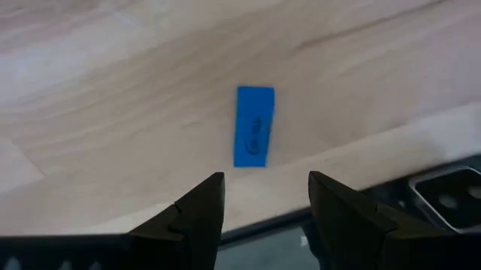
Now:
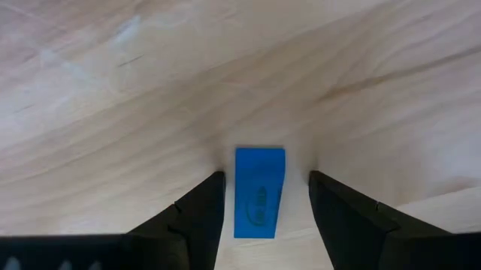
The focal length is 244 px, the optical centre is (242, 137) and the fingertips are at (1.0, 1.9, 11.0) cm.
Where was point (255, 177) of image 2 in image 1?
[251, 111]
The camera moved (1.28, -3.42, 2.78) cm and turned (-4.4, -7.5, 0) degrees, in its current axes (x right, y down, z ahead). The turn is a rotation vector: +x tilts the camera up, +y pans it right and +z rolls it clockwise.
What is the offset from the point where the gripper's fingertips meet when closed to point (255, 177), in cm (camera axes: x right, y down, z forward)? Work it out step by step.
In image 1: (251, 111)
Lens distortion: small
With the camera's turn undone = (251, 111) rotated by (4.4, 7.5, 0) degrees = (284, 91)
Disparity in y = 91 - 177 = -86 px
Pixels from centre = 91 - 137 = -46 px
Depth = (focal length * move down - pixels from centre * move ahead) / disparity = (244 * (-3.42) - (-46) * 2.78) / (-86) = (-834.48 - (-127.88)) / (-86) = -706.6 / (-86) = 8.2 cm
Right of the camera = (x - centre x) * depth / focal length = (255 - 242) * 8.2 / 244 = 0.4 cm
Down from the camera = (y - centre y) * depth / focal length = (177 - 137) * 8.2 / 244 = 1.3 cm
Offset = (right, down, depth) - fingertips = (0.4, 1.3, 8.2) - (1.0, 1.9, 11.0) = (-0.6, -0.6, -2.8) cm
Is that point where the fingertips would close? maybe
